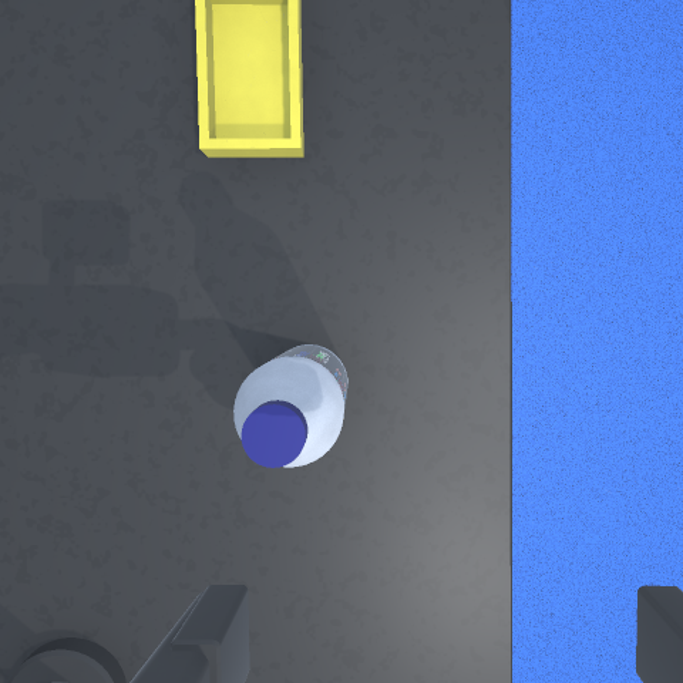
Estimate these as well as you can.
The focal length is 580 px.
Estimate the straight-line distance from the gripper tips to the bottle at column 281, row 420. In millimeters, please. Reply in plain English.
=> From the end effector fingertips to the bottle at column 281, row 420 it is 174 millimetres.
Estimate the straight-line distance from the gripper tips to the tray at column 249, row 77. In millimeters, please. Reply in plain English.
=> From the end effector fingertips to the tray at column 249, row 77 it is 447 millimetres.
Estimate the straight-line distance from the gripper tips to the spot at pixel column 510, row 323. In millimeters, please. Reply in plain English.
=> From the end effector fingertips to the spot at pixel column 510, row 323 it is 385 millimetres.
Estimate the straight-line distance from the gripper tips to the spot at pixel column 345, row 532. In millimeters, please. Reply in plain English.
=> From the end effector fingertips to the spot at pixel column 345, row 532 it is 387 millimetres.
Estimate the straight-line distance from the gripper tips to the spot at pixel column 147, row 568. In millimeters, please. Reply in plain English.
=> From the end effector fingertips to the spot at pixel column 147, row 568 it is 438 millimetres.
